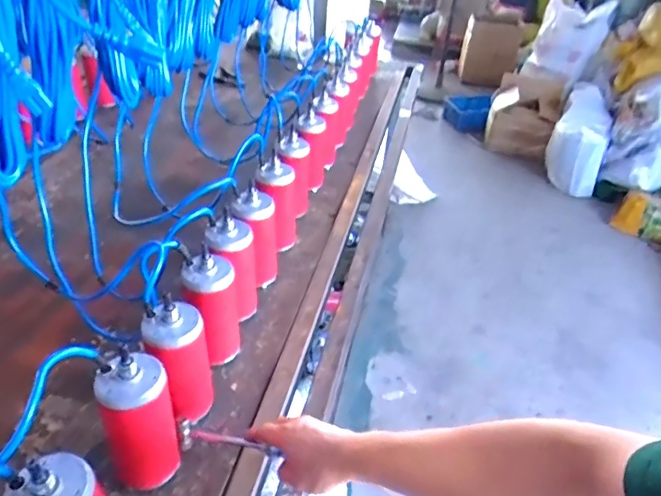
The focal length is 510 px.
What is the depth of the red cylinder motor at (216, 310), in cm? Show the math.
Opposite edges: (204, 244), (215, 365)
Actual span: about 18.7 cm
Span in the image = sqrt((215 - 204)^2 + (365 - 244)^2) = 121 px
Distance = focal length * actual span / span in the image = 510 * 18.7 / 121 = 78.8 cm
